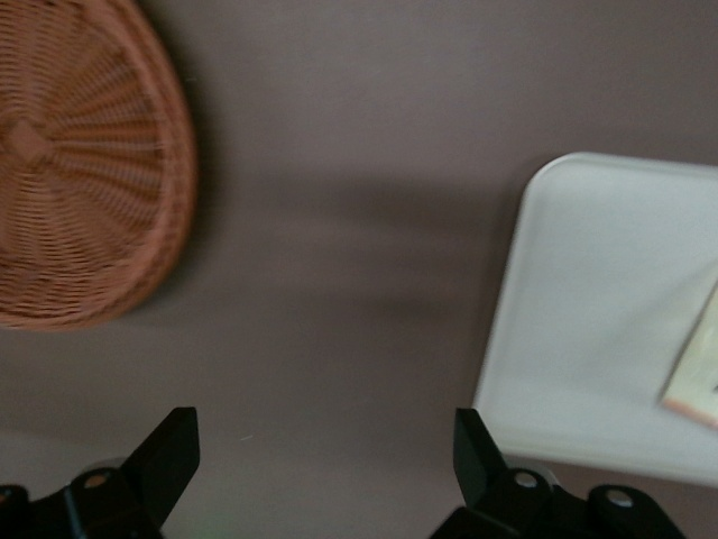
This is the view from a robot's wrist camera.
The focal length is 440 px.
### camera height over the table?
13.3 inches

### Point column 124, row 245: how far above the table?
0.7 inches

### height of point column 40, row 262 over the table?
0.6 inches

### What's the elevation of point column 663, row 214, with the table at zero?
0.0 inches

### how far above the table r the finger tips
8.1 inches

